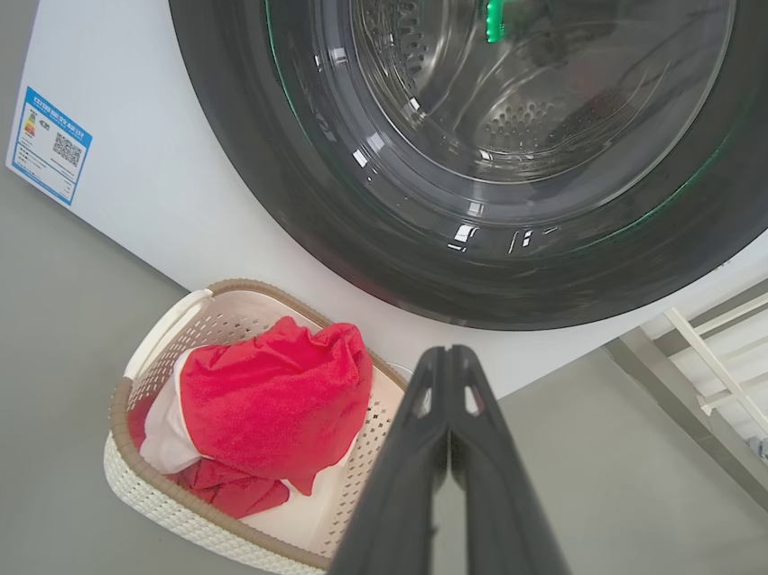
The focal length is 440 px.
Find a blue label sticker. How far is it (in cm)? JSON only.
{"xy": [51, 146], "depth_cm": 43.9}
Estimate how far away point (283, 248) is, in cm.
49.3
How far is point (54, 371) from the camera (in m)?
0.425
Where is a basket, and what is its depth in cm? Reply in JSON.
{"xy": [224, 313], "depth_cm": 44.5}
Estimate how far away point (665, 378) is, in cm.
173.1
